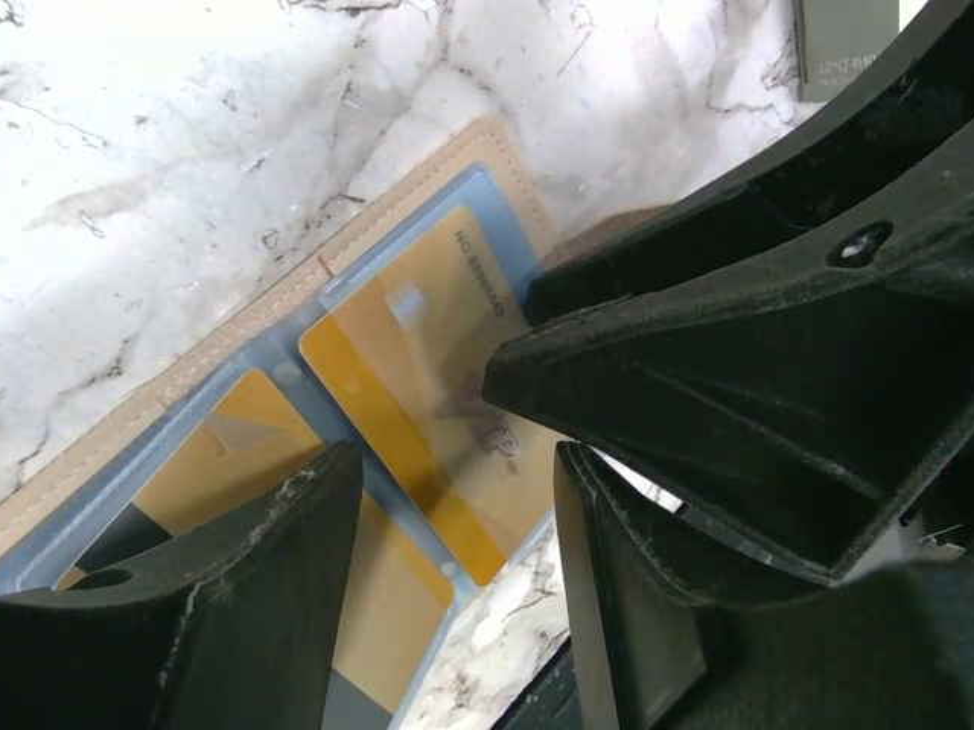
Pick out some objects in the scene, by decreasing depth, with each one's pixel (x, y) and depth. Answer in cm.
orange and beige card: [396, 603]; 16.1 cm
orange and beige card: [404, 356]; 15.3 cm

